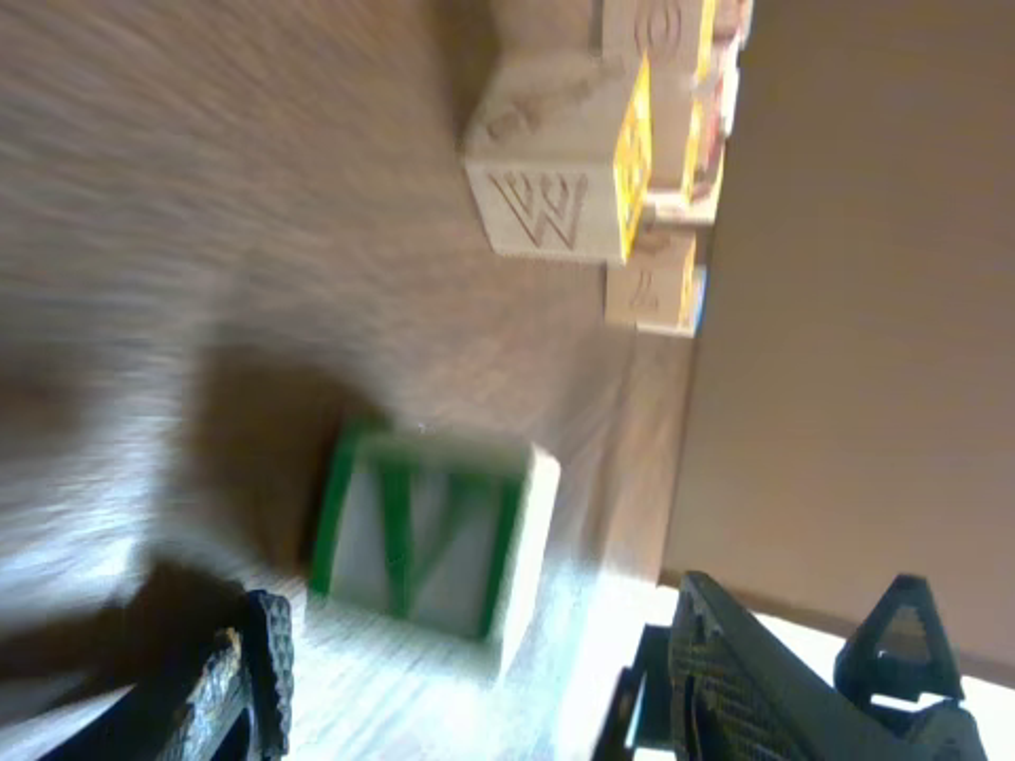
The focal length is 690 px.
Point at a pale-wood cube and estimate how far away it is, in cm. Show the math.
Pixel: (559, 149)
Opposite edges: (550, 257), (564, 54)
Apparent size = sqrt((564 - 550)**2 + (257 - 54)**2) = 203 px
Actual size ~ 4.1 cm
Distance = focal length * actual size / apparent size = 690 * 4.1 / 203 = 13.9 cm
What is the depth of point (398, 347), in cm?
12.6
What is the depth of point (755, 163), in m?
0.72
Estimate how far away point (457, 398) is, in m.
0.15
